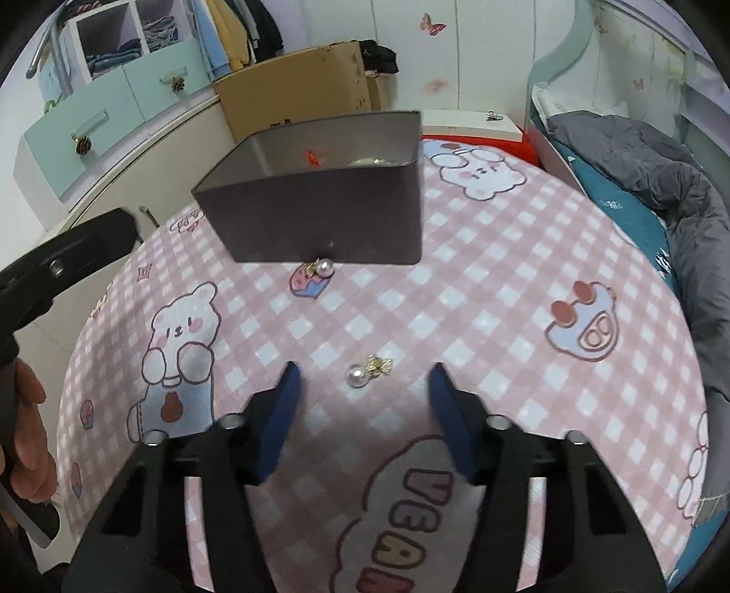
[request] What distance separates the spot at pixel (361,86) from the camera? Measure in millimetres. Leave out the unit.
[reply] 801
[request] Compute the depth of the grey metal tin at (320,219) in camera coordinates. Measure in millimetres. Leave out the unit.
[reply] 154
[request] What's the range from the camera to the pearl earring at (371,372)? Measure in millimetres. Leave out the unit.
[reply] 134
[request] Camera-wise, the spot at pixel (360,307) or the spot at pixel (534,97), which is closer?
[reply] spot at pixel (360,307)
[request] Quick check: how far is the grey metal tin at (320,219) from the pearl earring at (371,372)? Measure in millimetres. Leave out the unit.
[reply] 87
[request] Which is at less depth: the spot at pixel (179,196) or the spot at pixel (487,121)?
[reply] spot at pixel (179,196)
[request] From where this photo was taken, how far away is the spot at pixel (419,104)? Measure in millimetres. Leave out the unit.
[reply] 1223
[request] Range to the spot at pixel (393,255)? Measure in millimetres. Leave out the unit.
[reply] 167
